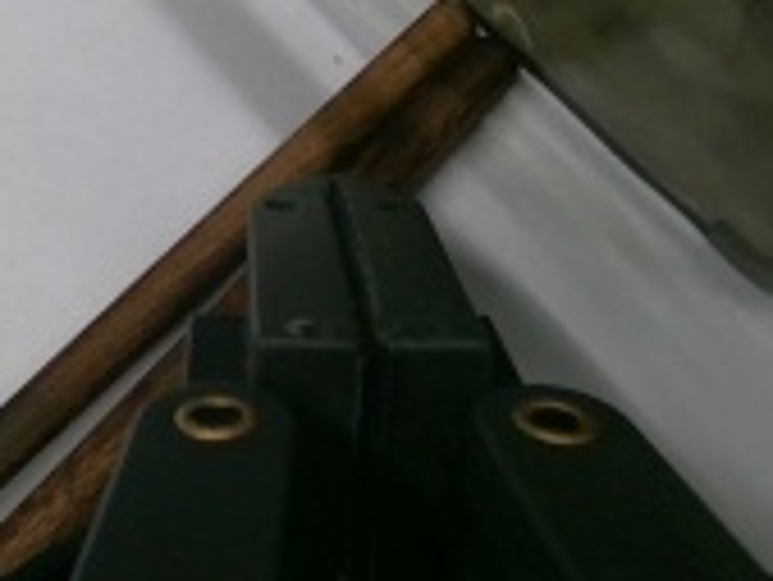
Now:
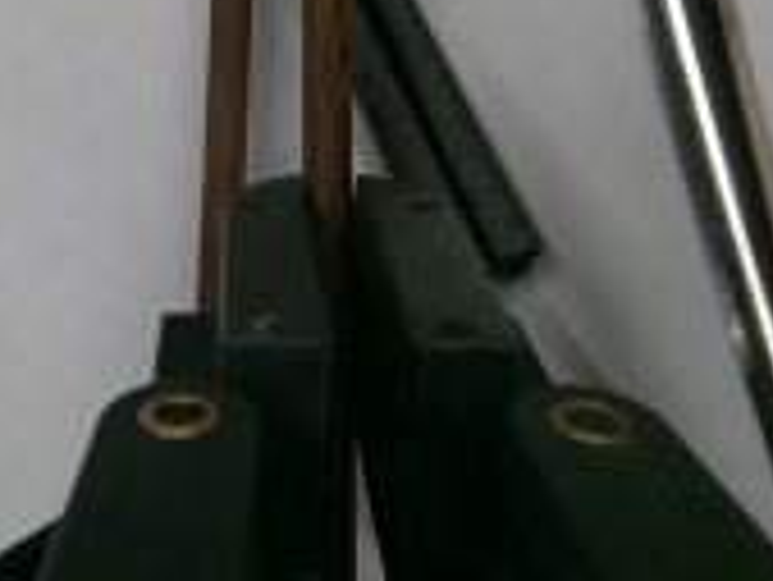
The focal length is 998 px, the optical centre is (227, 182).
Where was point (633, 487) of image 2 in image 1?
on the gripper
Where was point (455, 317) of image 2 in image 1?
on the gripper
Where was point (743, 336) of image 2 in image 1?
out of view
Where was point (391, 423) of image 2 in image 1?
on the gripper
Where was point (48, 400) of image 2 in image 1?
out of view
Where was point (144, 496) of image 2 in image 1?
on the gripper
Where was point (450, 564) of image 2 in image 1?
on the gripper
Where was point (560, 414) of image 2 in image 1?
on the gripper
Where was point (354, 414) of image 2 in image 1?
on the gripper
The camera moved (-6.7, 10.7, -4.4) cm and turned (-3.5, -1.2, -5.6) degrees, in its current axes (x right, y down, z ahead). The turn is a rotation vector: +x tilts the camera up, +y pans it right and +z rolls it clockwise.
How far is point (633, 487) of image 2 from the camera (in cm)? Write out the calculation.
In image 1: it moves with the camera, so can't triangulate
Depth by eye ≈ 6.0 cm
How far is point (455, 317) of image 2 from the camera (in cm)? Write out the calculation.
In image 1: it moves with the camera, so can't triangulate
Depth by eye ≈ 7.2 cm
